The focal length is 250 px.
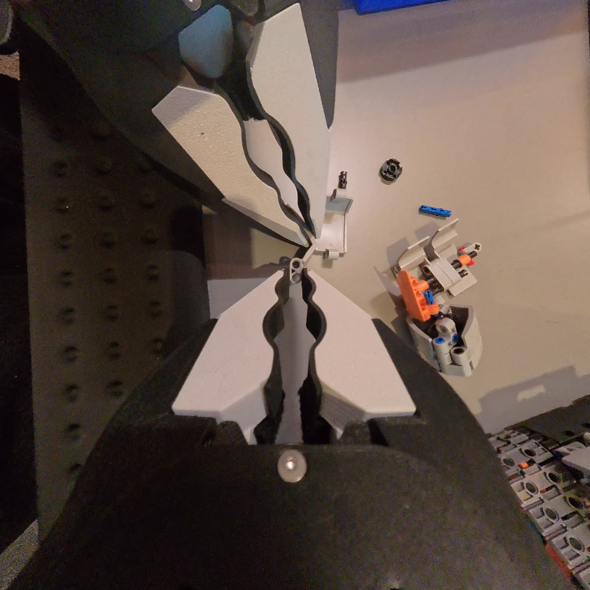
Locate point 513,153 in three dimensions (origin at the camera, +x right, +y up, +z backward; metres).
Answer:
(0.185, 0.120, -0.210)

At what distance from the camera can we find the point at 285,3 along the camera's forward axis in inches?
3.26

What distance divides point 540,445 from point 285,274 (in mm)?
194

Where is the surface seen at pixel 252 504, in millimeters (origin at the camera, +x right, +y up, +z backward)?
(-8, -37, -44)

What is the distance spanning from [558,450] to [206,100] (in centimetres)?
26.3

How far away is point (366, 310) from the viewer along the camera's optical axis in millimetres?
185

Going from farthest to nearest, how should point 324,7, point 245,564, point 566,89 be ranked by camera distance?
point 566,89 > point 324,7 > point 245,564

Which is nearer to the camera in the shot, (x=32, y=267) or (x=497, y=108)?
(x=32, y=267)

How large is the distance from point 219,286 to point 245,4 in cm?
13.3

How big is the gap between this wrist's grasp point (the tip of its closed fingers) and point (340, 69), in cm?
17.2

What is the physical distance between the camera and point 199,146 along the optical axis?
0.10m

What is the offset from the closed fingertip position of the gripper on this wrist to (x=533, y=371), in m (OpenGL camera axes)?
(0.191, -0.077, -0.046)

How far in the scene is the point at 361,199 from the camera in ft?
0.62

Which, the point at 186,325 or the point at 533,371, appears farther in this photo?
the point at 533,371

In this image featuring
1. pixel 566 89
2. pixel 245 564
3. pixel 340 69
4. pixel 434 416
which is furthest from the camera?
pixel 566 89

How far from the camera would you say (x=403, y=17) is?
205 millimetres

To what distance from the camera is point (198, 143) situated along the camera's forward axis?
0.10m

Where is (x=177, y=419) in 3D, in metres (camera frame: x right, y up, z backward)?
(-0.029, -0.031, -0.062)

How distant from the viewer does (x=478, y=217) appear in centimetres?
20.2

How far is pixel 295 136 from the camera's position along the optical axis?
4.35 inches

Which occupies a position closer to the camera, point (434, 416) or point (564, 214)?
point (434, 416)

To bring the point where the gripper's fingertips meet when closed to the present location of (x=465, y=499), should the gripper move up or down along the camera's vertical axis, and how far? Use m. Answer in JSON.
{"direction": "down", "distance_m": 0.052}

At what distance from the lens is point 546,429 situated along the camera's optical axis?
6.70 inches

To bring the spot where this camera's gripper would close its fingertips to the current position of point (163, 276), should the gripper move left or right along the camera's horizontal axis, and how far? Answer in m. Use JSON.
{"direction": "left", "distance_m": 0.080}

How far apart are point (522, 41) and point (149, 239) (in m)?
0.35

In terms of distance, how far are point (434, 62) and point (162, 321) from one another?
0.960 ft

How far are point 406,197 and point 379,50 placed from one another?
0.12 meters
